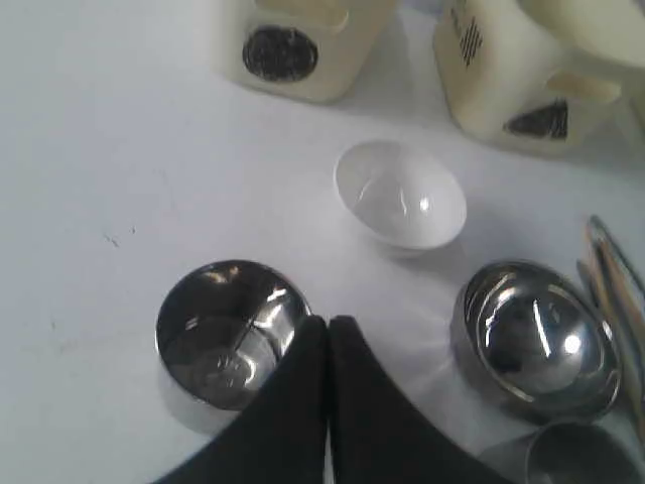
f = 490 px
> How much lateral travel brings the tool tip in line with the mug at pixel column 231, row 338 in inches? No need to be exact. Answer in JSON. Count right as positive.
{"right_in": -2}
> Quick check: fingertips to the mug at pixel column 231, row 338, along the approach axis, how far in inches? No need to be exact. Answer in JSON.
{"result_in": 7}
